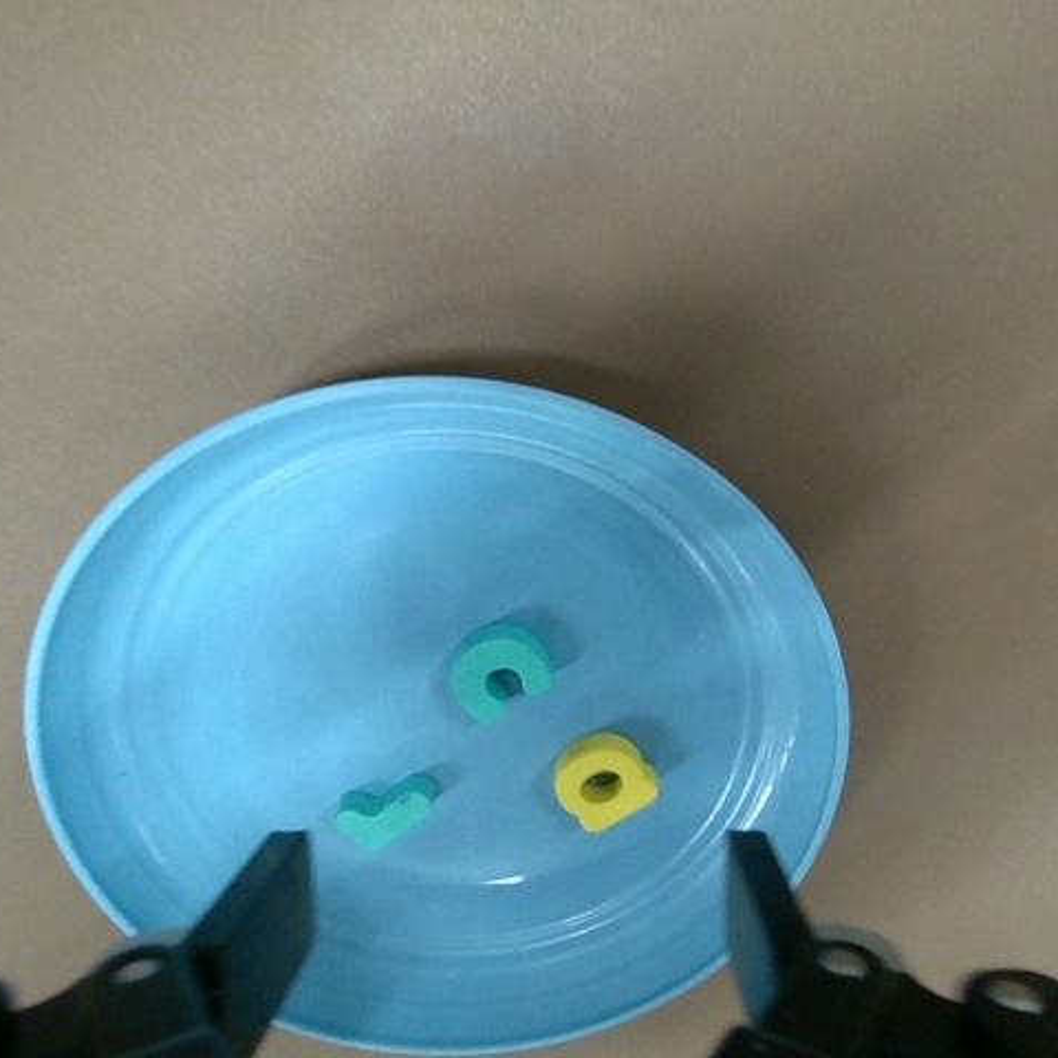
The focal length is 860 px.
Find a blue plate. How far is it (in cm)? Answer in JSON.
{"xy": [217, 574], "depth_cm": 20.7}
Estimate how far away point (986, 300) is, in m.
0.199
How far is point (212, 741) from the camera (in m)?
0.225
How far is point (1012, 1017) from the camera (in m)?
0.096
